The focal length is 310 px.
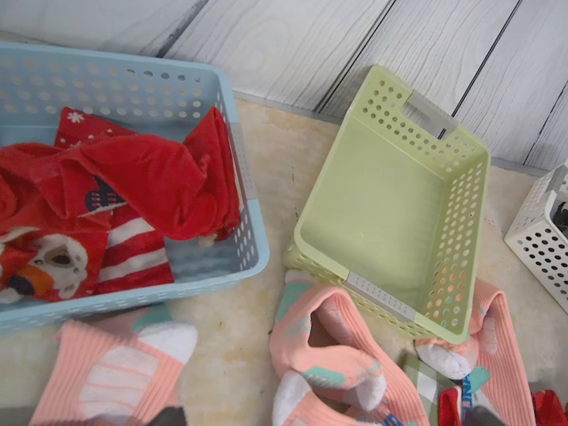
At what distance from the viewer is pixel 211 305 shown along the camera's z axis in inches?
12.72

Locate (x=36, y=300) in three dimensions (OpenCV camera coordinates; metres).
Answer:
(-0.208, 0.071, 0.283)

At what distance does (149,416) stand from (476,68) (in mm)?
550

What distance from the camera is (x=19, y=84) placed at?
313mm

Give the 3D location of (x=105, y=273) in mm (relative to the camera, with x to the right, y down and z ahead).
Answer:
(-157, 52, 293)

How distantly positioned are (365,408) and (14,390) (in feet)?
0.95

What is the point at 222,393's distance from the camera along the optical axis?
0.29 m

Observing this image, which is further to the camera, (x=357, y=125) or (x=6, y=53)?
(x=357, y=125)

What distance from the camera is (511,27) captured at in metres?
0.40

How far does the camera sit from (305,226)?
0.38 m

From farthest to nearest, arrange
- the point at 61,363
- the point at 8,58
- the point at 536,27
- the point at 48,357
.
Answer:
the point at 536,27 → the point at 8,58 → the point at 48,357 → the point at 61,363

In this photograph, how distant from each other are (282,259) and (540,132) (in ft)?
1.81

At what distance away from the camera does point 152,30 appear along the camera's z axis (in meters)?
0.40

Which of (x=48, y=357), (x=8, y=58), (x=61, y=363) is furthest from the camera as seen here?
(x=8, y=58)

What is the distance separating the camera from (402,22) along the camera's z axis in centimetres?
39.0

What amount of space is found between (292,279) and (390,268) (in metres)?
0.14

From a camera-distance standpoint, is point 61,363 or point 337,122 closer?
point 61,363

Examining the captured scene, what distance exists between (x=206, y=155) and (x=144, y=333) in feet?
0.48

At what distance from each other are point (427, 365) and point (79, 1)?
1.770 feet

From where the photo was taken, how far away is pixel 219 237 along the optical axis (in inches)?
13.53

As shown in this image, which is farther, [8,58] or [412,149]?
[412,149]

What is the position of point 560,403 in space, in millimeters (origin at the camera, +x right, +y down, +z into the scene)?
(398, 256, 393)

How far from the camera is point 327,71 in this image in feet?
1.45
